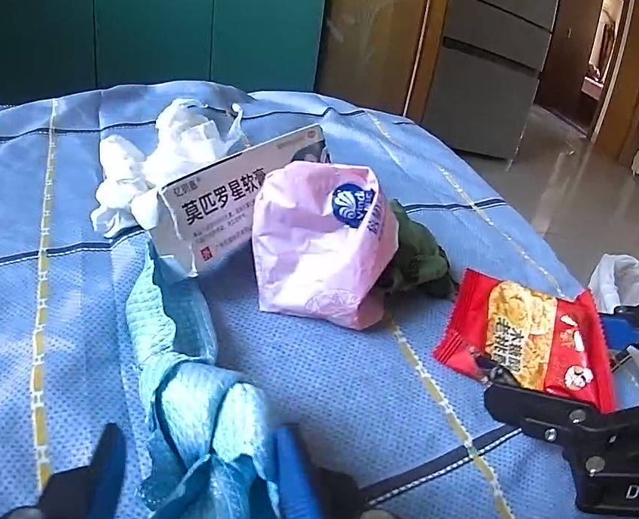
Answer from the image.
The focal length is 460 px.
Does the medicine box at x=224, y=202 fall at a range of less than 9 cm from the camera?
no
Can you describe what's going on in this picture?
Several small items are spread out on a blue striped cloth, including crumpled white tissue, a box with Chinese writing, a pink package, a red snack packet and a knotted light blue cloth. Parts of black and blue grippers show along the bottom and right edges. Behind them are dark green panels, a grey cabinet or appliance and a shiny floor leading to a doorway.
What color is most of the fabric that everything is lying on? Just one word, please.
Blue
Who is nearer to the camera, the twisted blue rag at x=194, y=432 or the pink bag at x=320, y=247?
the twisted blue rag
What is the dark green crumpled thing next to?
It is next to the pink package, partly hidden behind it.
